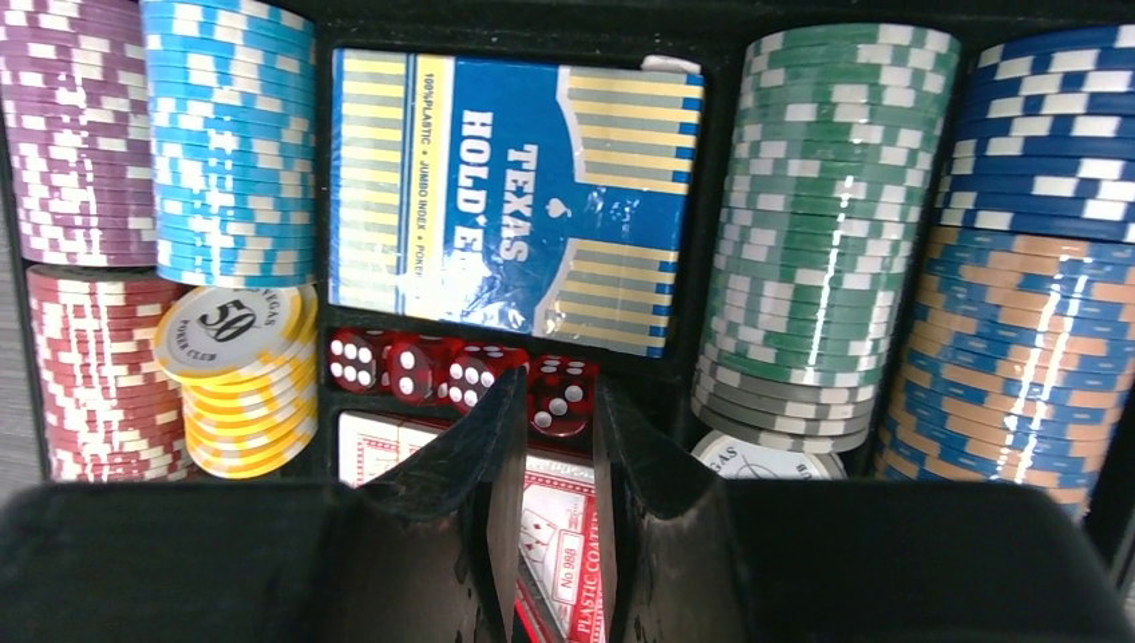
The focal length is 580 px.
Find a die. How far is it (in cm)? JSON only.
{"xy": [561, 378], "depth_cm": 14.7}
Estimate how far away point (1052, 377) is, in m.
0.10
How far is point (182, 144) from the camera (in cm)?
13.3
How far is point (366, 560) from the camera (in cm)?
3.4
